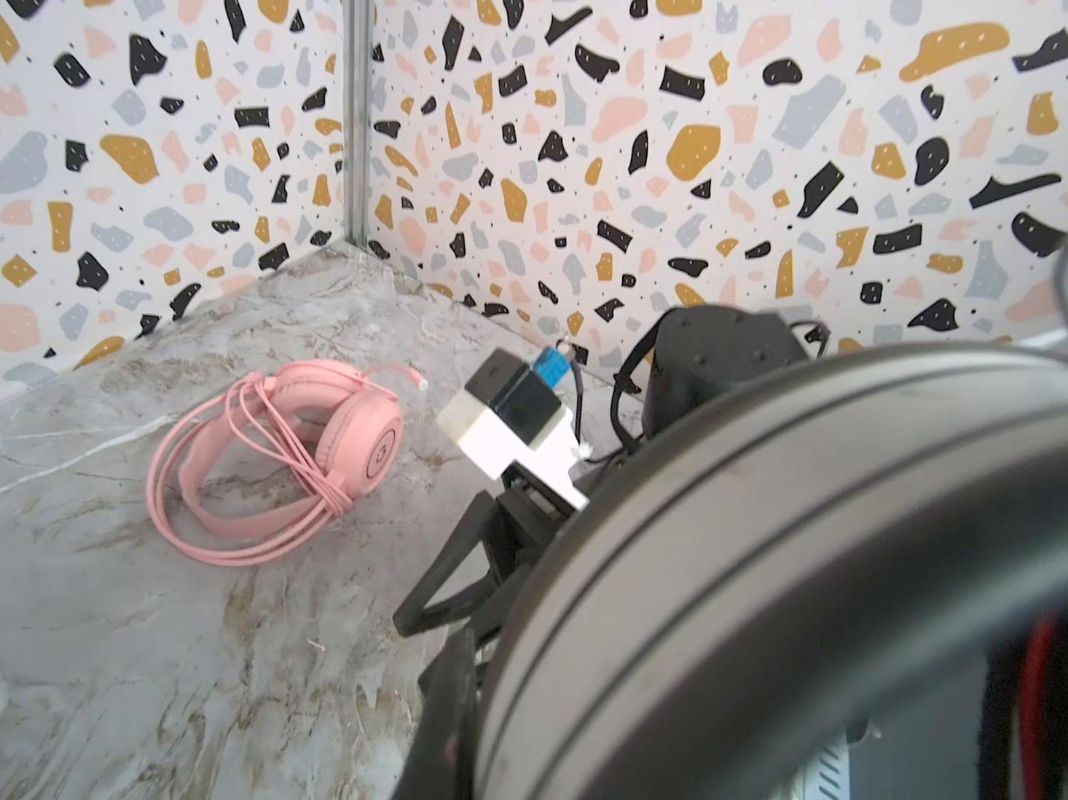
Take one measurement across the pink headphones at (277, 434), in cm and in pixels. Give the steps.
Actual size: about 16.7 cm
Opposite edges: (238, 381), (337, 516)
Size in the image = sqrt((337 - 238)^2 + (516 - 381)^2) = 167 px
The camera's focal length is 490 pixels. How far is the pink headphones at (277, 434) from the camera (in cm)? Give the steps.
Distance from the camera = focal length * actual size / size in the image = 490 * 16.7 / 167 = 49.0 cm
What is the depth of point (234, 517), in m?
0.48
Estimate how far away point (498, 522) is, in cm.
27.3
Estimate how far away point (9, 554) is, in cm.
41.0
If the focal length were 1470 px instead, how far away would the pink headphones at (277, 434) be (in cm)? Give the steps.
Distance from the camera = focal length * actual size / size in the image = 1470 * 16.7 / 167 = 147.0 cm
